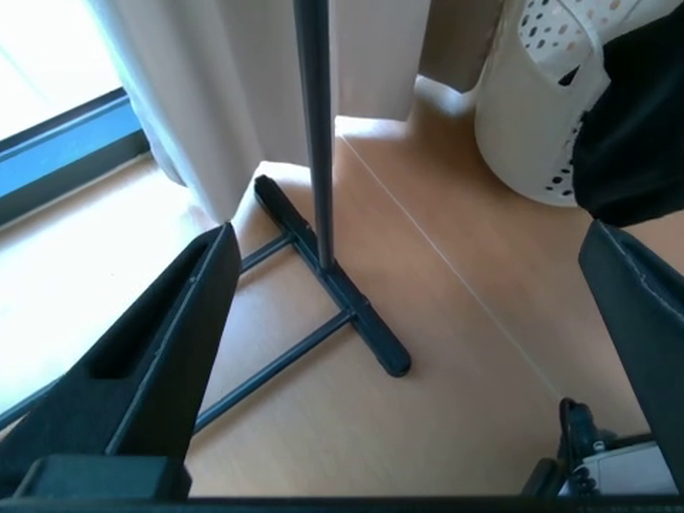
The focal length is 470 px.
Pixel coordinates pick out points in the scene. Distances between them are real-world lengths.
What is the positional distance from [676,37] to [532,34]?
1.525 feet

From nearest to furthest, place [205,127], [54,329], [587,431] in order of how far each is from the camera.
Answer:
[587,431]
[205,127]
[54,329]

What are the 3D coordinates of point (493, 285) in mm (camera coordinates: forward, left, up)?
(773, -256, -49)

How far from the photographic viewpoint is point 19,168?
0.77m

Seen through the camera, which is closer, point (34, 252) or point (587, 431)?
point (587, 431)

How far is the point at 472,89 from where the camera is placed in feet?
2.88

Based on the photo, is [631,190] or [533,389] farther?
[533,389]

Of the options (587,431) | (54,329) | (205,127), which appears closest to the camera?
(587,431)

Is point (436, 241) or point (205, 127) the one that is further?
point (436, 241)

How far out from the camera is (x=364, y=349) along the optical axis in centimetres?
72.9

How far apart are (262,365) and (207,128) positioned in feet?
1.15

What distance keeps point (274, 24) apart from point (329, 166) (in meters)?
0.20

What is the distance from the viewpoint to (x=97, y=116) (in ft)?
2.63

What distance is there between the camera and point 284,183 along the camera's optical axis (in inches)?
32.87

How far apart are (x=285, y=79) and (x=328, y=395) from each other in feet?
1.49

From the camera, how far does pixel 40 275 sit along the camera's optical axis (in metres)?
0.77

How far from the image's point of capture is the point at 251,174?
78.9cm

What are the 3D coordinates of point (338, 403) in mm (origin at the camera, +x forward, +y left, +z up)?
(699, 6, -221)

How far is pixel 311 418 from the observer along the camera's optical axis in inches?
27.19

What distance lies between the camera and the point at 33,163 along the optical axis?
0.77 metres

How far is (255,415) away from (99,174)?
1.598ft

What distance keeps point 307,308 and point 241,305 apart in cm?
10.4

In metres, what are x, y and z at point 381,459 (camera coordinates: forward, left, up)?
(0.669, -0.056, -0.294)
